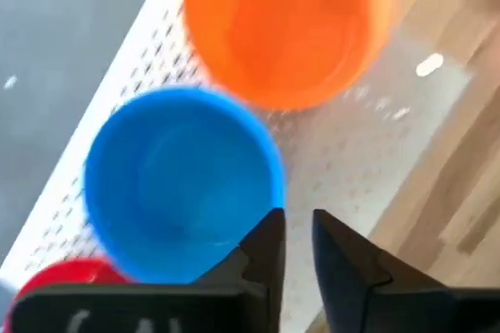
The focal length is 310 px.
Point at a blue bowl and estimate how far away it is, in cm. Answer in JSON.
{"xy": [185, 180], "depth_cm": 21.9}
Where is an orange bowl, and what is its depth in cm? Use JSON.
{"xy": [285, 50], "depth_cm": 21.8}
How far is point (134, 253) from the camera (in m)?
0.194
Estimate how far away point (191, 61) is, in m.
0.226
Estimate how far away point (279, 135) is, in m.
0.225
